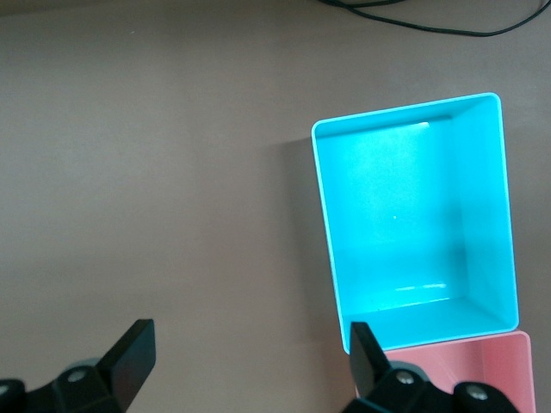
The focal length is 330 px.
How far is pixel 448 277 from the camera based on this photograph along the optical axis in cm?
54.5

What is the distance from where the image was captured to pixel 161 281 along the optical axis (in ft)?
1.79

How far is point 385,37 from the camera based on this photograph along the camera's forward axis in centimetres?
50.2

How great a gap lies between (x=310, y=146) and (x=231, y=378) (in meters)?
0.41

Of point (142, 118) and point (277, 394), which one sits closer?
point (142, 118)

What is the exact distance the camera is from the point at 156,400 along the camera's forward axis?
570mm

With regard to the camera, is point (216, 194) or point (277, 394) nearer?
point (216, 194)

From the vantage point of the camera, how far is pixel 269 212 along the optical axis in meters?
0.53

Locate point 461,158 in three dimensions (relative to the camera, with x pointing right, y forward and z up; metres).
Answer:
(0.285, 0.514, 0.076)

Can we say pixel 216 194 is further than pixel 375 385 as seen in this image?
Yes

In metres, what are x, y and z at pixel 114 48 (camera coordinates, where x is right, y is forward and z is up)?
(-0.249, 0.505, 0.244)

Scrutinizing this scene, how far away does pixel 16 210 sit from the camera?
0.53 m

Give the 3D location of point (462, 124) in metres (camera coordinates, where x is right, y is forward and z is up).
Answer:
(0.277, 0.495, 0.125)

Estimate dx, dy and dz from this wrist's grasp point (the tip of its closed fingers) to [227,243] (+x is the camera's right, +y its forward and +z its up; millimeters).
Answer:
(-70, 375, 2)

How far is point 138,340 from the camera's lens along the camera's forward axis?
13.2 cm

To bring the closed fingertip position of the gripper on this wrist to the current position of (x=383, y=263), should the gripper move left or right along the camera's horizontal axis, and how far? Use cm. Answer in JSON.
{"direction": "right", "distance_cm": 18.4}

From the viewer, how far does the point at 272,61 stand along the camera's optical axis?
1.661ft

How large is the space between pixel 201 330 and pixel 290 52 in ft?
1.54

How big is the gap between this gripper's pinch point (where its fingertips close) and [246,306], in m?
0.40

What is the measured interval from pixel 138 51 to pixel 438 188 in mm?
514

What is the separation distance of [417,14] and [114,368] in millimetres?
583

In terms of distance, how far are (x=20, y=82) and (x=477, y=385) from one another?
2.180ft

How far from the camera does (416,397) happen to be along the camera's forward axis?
3.79 inches

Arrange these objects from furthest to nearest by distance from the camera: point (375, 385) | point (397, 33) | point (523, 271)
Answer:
point (523, 271)
point (397, 33)
point (375, 385)

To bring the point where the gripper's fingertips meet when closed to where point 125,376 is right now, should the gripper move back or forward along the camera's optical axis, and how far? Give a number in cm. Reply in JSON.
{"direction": "back", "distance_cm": 4.3}

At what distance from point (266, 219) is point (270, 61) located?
0.801 ft

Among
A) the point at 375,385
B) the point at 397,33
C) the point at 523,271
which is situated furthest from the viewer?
the point at 523,271
